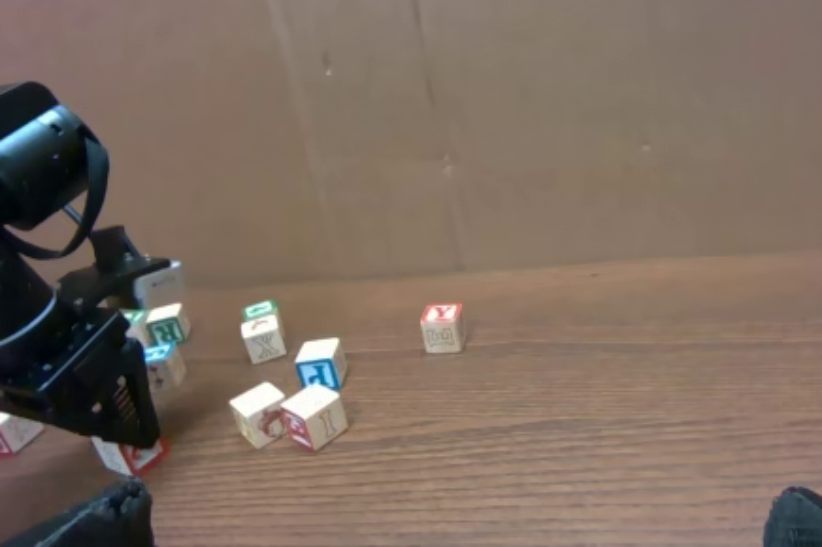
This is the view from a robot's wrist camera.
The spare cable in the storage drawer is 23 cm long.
**Question:** Distance from the jaw tips to the cube at (132, 453) along the approach axis, in m?
**Answer:** roughly 0.265m

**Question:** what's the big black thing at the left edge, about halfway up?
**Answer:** It looks like part of a robot arm with a gripper.

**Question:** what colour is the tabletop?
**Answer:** Brown

**Question:** Before grasping the cube at (132, 453), does the gripper need to go left?
**Answer:** yes

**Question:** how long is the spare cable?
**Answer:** The spare cable is 23 cm long.

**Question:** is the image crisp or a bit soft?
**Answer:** It's a bit soft, with fine detail slightly blurred.

